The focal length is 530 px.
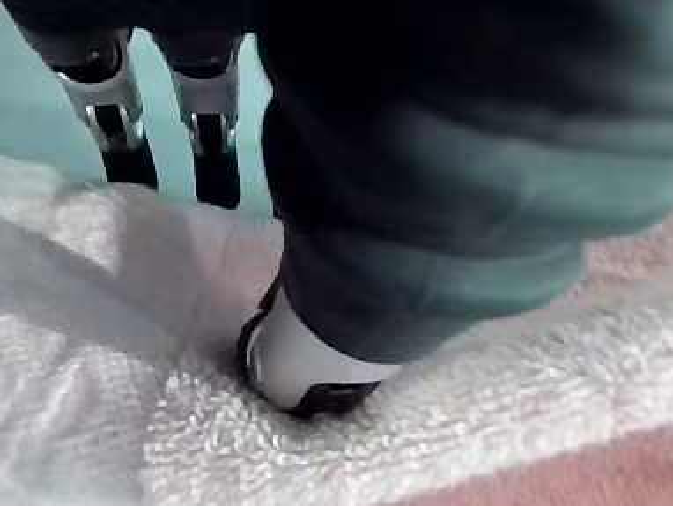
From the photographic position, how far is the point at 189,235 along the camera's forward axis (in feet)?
0.446

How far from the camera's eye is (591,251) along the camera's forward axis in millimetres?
101

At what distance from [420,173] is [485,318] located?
31 mm

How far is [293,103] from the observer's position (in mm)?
63

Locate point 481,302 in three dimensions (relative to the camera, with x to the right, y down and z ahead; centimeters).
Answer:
(2.1, 0.7, 8.0)

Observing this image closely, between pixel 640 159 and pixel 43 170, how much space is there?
0.157 m

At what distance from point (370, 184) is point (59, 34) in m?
0.061

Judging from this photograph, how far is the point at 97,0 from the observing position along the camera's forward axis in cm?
7.6

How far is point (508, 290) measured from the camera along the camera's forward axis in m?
0.079

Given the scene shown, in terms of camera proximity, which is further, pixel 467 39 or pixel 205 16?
pixel 205 16

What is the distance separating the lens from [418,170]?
0.062m

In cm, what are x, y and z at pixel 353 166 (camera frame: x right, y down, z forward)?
(0.2, -1.0, 6.4)

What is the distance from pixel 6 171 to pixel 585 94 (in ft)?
0.541

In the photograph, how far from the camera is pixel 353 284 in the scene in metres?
0.079

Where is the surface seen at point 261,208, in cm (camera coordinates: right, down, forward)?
(-2.0, -1.2, 14.2)

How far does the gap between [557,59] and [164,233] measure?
0.350 feet

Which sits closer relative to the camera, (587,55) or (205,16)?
(587,55)

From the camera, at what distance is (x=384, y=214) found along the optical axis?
0.068 meters

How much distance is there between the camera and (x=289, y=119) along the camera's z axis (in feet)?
0.217

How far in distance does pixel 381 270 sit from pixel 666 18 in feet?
0.133
